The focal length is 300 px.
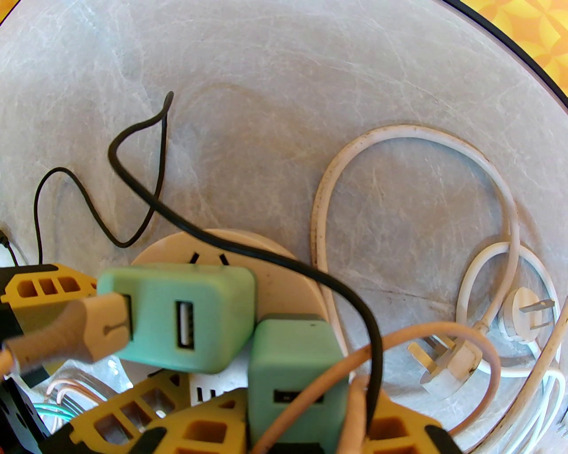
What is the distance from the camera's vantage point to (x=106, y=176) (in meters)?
0.144

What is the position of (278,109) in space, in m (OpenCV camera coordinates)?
(-0.005, -0.072, 0.148)

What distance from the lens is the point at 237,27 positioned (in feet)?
0.484

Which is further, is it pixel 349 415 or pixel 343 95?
pixel 343 95

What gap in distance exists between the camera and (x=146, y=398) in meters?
0.086

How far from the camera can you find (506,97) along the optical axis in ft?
0.511

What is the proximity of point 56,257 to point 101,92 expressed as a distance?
0.362ft

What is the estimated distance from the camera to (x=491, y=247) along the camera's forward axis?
0.149 m

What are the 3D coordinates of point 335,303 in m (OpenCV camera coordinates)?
(0.025, 0.031, 0.149)

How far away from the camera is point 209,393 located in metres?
0.112

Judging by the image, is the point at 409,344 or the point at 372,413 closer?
the point at 372,413

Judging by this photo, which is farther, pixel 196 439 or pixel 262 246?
pixel 262 246

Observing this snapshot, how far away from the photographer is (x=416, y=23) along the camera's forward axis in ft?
0.502

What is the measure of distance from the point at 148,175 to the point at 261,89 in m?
0.078

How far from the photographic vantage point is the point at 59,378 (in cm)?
14.1

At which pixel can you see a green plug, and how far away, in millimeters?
(292, 367), 65 millimeters

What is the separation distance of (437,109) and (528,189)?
3.64 inches

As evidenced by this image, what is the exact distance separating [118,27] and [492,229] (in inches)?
11.75
